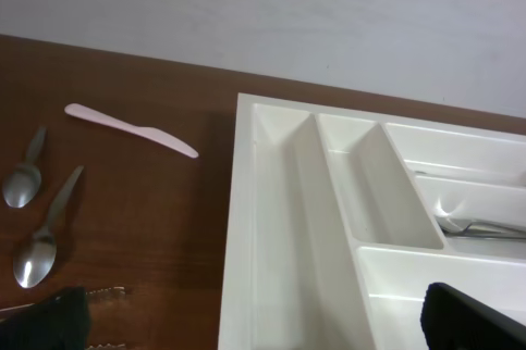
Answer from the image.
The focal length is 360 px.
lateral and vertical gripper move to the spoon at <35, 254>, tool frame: 0.161 metres left, 0.089 metres down.
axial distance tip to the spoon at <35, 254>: 0.133 metres.
